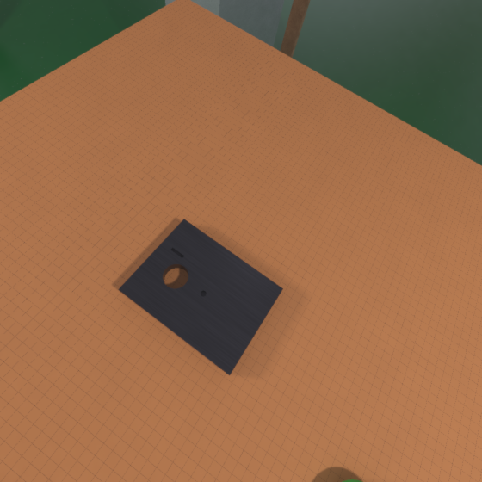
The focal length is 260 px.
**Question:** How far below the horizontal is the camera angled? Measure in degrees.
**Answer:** 66

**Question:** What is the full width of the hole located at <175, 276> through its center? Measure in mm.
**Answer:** 32

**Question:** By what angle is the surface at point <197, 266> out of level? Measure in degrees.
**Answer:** 0

